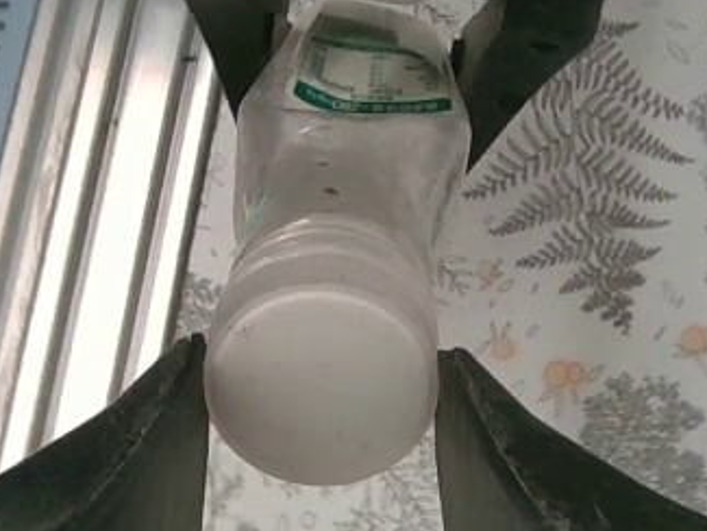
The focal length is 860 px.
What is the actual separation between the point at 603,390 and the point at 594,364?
0.037ft

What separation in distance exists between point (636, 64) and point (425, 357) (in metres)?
0.293

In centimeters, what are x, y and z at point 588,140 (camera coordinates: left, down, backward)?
(-10.3, -5.5, -37.8)

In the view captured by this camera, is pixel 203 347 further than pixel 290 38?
No

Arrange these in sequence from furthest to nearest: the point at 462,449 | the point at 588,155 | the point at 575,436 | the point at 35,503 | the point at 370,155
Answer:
the point at 588,155 > the point at 575,436 > the point at 370,155 > the point at 462,449 > the point at 35,503

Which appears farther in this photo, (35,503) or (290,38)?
(290,38)

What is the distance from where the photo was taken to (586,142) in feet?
1.240

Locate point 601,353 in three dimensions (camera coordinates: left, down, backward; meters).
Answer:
(-0.104, 0.037, -0.360)

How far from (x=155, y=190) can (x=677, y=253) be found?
22.8cm

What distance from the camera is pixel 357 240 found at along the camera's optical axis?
147mm

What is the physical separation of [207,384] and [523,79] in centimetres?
12.8

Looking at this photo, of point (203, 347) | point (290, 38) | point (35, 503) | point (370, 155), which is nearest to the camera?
point (35, 503)

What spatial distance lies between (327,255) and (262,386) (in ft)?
0.078

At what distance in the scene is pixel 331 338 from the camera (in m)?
0.135

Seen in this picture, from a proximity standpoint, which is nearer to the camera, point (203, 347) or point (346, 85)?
point (203, 347)

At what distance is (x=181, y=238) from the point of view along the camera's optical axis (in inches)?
14.63

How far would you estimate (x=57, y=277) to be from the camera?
0.369m

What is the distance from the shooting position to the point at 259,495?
0.350 metres

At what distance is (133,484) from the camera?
0.087 m

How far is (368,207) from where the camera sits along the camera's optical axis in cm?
16.4

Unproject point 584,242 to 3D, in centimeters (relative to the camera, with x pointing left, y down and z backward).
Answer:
(-9.9, -1.0, -36.9)

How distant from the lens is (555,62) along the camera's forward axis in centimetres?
21.0
